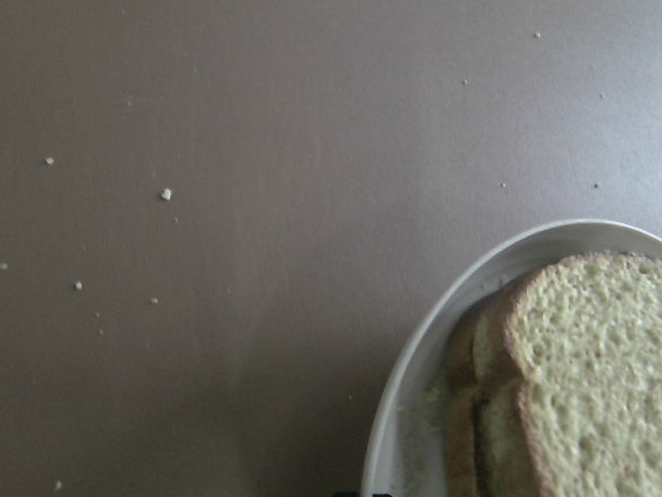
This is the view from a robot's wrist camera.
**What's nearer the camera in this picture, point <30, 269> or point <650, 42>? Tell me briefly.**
Measured from the camera, the closer of point <30, 269> and point <650, 42> is point <30, 269>.

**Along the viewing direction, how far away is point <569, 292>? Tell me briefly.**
Seen from the camera, point <569, 292> lies at a depth of 16.4 cm.

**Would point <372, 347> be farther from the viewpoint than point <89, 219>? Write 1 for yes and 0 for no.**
1

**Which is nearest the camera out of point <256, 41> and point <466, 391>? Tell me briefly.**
Of point <256, 41> and point <466, 391>, nearest the camera position is point <466, 391>.

